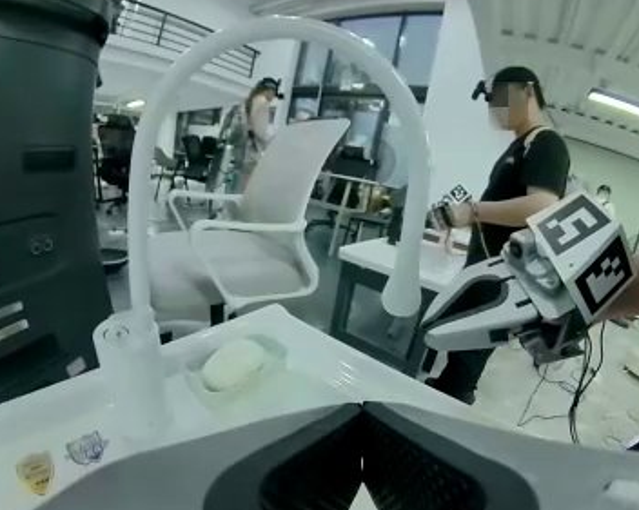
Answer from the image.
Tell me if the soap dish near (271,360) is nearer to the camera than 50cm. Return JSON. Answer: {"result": true}
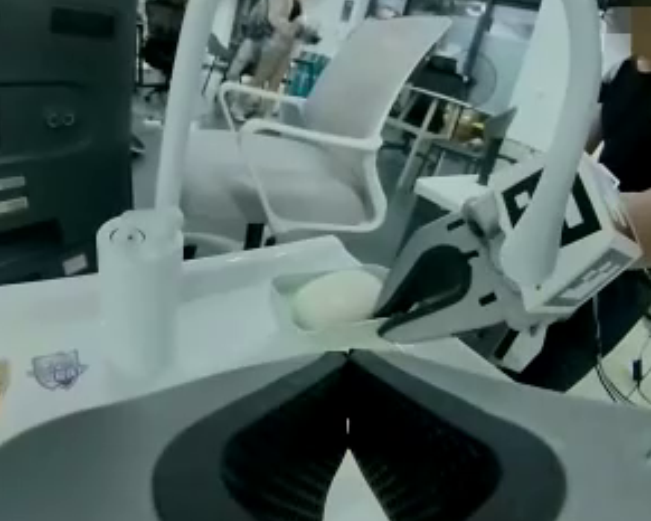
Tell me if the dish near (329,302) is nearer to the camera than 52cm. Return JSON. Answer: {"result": true}
